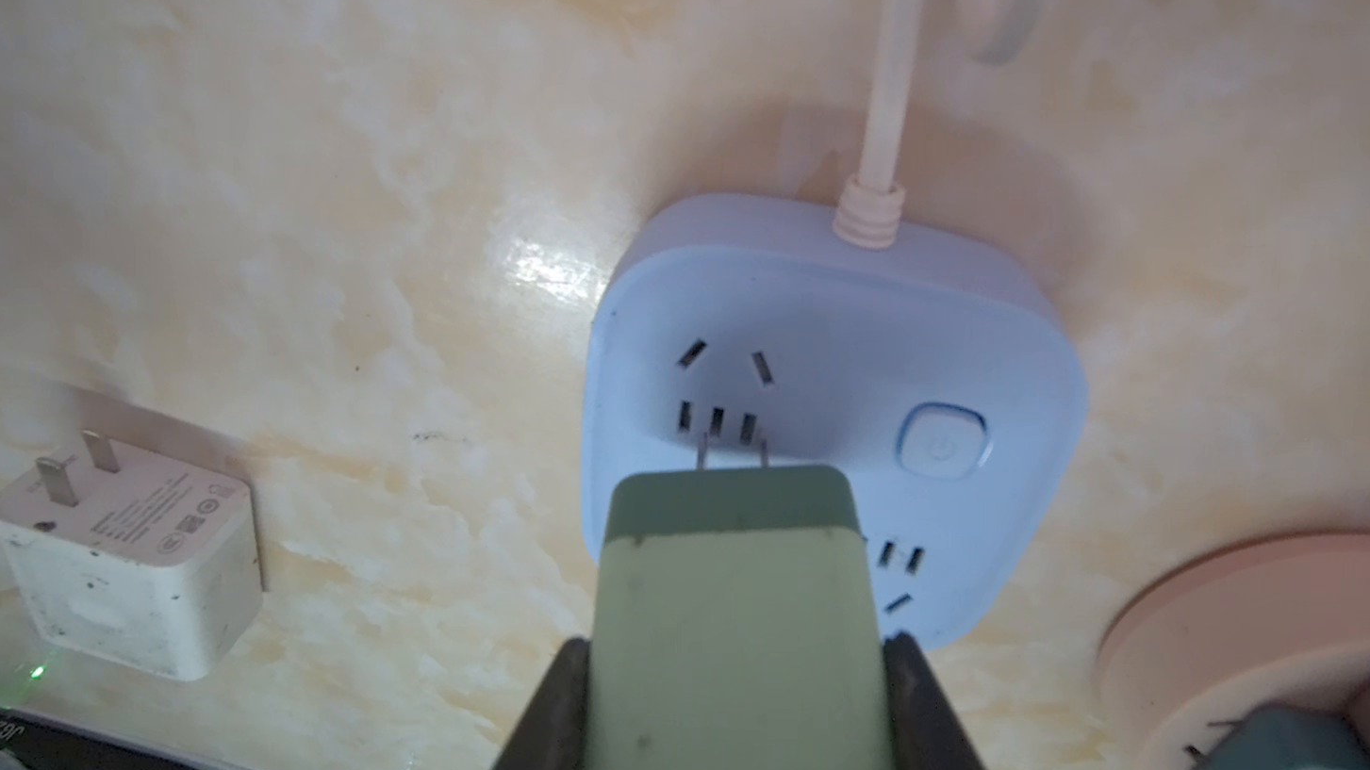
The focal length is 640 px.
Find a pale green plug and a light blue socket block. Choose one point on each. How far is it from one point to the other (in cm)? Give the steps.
Pale green plug: at (738, 630), depth ≈ 8.5 cm
Light blue socket block: at (960, 354), depth ≈ 11.5 cm
Offset across the image ≈ 5.2 cm
Depth offset = 11.5 − 8.5 = 3.0 cm
Straight-line distance = √(offset across the image² + depth offset²) = √(5.2² + 3.0²) = 6.0 cm
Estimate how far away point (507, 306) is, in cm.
15.7
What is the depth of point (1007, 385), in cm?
11.6
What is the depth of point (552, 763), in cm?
7.1
